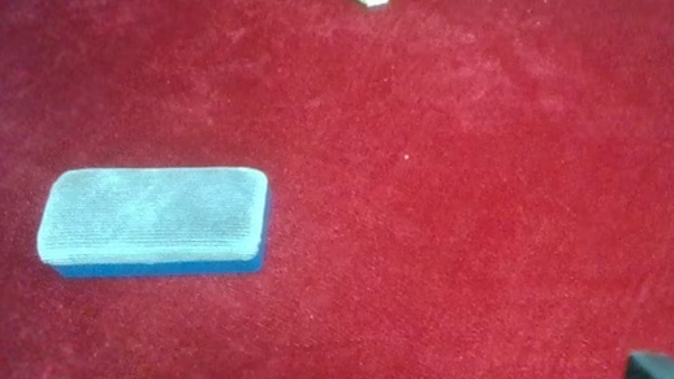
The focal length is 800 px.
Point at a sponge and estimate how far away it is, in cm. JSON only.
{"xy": [155, 220], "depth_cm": 39.0}
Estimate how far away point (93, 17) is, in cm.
49.6
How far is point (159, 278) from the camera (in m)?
0.398
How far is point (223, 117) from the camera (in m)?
0.450
